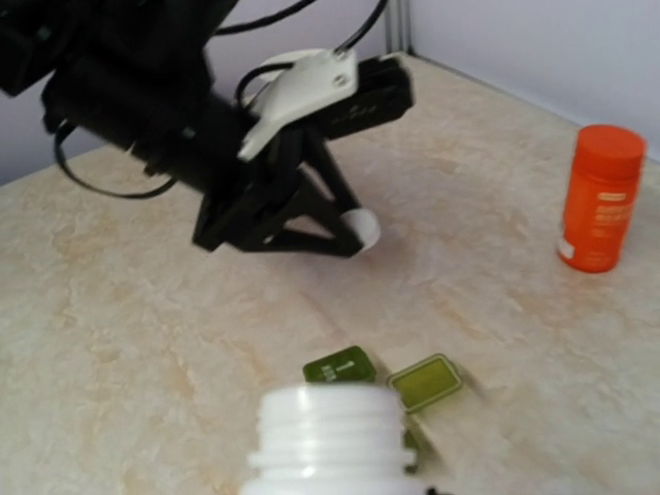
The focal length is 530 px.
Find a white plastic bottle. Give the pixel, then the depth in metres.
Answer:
(330, 438), 0.082 metres

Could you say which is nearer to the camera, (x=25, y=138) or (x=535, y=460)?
(x=535, y=460)

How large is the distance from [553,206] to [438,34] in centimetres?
45.9

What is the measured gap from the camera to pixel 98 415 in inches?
13.17

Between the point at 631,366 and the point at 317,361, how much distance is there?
21.1cm

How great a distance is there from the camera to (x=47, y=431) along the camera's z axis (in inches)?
12.82

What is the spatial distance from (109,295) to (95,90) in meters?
0.231

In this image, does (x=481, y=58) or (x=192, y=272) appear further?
(x=481, y=58)

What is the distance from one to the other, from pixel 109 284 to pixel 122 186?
178 mm

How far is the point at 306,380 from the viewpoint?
31.4cm

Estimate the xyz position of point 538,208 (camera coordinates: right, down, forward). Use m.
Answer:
(0.198, -0.036, 0.466)

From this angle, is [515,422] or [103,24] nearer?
[103,24]

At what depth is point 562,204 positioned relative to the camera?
46.8 cm

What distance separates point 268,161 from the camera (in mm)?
287

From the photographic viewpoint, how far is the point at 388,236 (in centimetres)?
45.6

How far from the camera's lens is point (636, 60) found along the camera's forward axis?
51.9cm

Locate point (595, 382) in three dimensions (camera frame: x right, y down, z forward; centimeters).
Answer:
(17.6, 8.8, 31.5)

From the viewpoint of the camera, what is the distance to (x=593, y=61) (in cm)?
57.1
